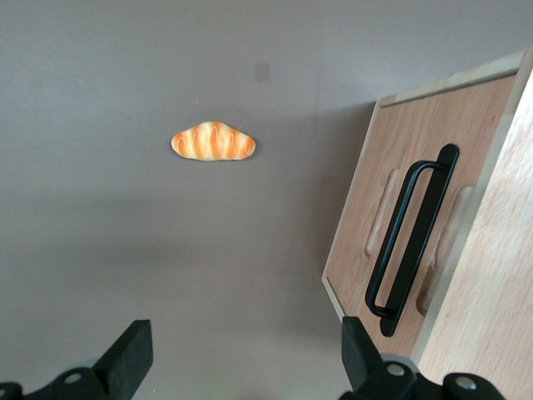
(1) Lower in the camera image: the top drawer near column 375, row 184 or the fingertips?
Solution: In the camera image, the fingertips appear lower than the top drawer near column 375, row 184.
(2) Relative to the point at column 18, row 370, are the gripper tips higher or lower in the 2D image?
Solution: In the 2D image, the gripper tips appear higher than the point at column 18, row 370.
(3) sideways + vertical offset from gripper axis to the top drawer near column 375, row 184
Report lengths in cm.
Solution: Go 16.9 cm right and 3.0 cm up.
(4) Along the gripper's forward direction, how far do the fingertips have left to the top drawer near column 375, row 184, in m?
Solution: 0.316 m.
